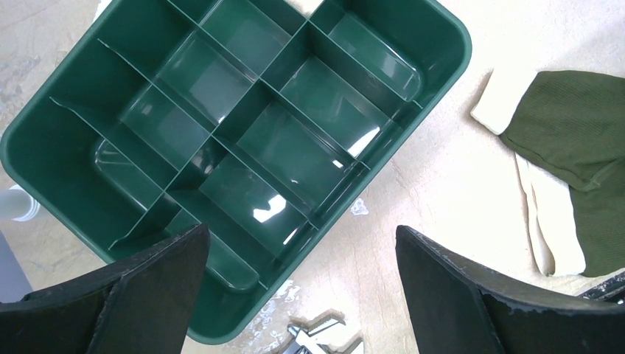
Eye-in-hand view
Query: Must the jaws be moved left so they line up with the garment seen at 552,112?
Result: No
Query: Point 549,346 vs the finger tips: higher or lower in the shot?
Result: Lower
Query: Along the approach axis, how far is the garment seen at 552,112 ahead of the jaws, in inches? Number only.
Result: 6.7
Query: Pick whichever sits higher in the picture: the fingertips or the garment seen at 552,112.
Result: The garment seen at 552,112
